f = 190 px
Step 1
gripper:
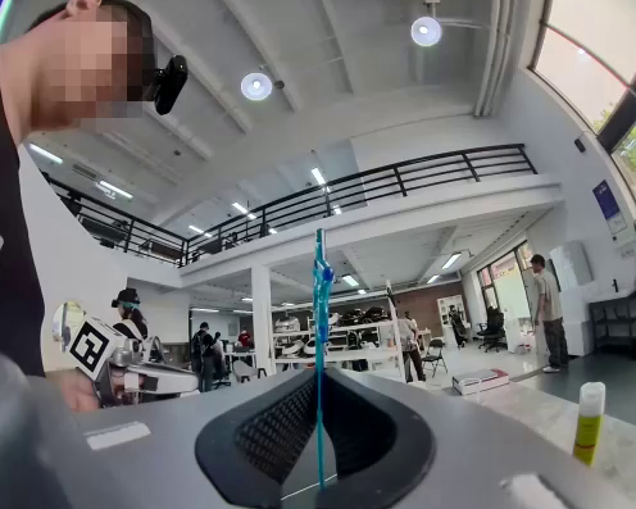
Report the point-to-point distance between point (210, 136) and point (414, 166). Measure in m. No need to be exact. around 5.2 metres
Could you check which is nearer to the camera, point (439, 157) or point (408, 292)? point (439, 157)
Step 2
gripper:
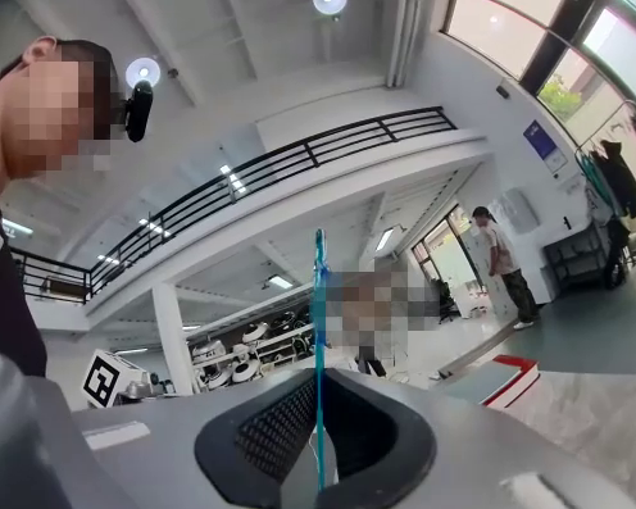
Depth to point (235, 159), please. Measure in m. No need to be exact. around 4.5 metres
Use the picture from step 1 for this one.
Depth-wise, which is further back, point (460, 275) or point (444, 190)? point (460, 275)
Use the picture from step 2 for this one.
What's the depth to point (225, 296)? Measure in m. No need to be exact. around 4.5 metres
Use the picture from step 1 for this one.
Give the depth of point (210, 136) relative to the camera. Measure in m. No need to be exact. around 4.6 metres
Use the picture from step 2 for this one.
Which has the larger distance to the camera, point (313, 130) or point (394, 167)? point (313, 130)
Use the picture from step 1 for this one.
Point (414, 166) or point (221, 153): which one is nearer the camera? point (414, 166)
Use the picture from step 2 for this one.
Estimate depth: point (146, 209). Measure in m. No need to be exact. around 4.4 metres
